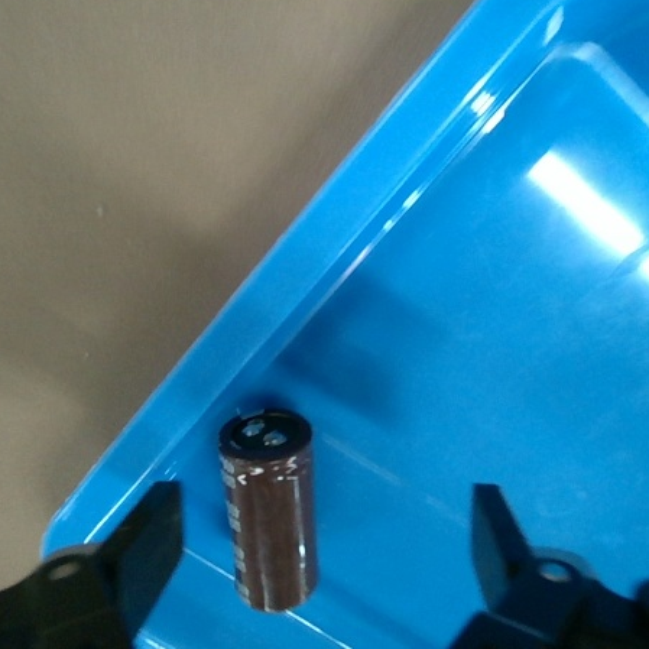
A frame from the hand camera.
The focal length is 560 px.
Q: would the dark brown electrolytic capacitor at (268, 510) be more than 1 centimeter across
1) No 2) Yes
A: 2
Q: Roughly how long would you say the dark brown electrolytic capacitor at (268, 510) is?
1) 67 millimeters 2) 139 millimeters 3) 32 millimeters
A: 1
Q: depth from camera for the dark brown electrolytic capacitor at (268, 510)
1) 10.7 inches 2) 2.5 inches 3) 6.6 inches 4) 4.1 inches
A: 3
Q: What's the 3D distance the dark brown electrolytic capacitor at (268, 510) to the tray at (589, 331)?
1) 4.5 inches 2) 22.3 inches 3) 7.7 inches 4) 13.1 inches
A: 1
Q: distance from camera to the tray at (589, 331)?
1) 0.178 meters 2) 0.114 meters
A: 1
